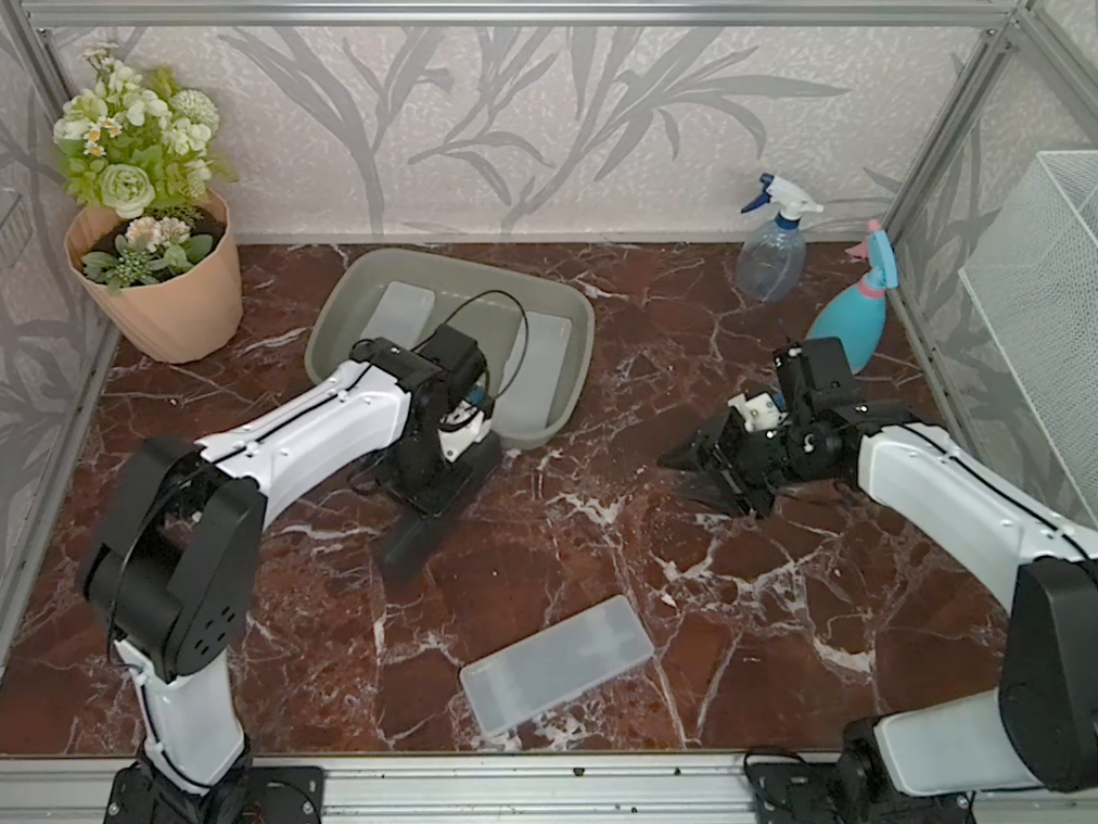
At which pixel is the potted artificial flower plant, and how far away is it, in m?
(160, 250), 0.957 m
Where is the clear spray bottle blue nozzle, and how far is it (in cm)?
(771, 261), 116.7 cm
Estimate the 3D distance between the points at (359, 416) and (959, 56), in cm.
93.2
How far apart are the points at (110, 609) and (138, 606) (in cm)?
2.3
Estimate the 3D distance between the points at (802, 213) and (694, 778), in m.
0.686
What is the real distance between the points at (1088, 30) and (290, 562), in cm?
107.2
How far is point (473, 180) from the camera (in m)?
1.193
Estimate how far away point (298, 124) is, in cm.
111.6
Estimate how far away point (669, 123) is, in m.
1.119
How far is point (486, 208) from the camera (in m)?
1.239
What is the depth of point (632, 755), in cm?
78.9
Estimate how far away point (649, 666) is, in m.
0.839
